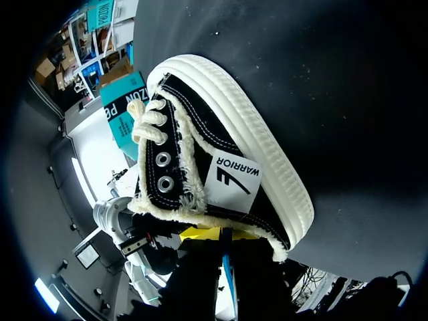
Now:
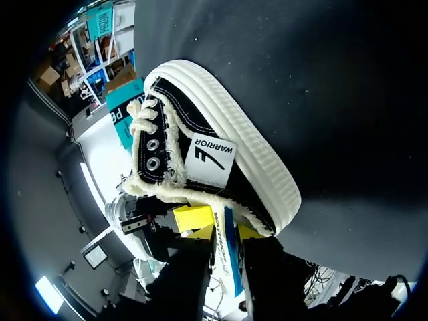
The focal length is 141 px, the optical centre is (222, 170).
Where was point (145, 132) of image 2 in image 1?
[152, 141]
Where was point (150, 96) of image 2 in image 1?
[157, 96]
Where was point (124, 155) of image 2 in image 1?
[116, 152]
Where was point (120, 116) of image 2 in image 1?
[114, 112]
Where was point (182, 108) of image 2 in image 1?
[199, 115]
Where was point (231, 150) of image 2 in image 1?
[257, 172]
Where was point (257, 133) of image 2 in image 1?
[281, 150]
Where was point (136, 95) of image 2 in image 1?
[133, 90]
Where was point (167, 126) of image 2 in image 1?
[180, 137]
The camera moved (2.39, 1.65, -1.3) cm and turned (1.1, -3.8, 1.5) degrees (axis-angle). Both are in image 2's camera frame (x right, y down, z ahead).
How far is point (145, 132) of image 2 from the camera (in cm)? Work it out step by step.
Same point in image 1: (152, 141)
Lens distortion: too large to triangulate
Depth by eye ≈ 11.3 cm
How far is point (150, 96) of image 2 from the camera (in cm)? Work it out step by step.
Same point in image 1: (157, 96)
Lens distortion: too large to triangulate
Depth by eye ≈ 12.4 cm
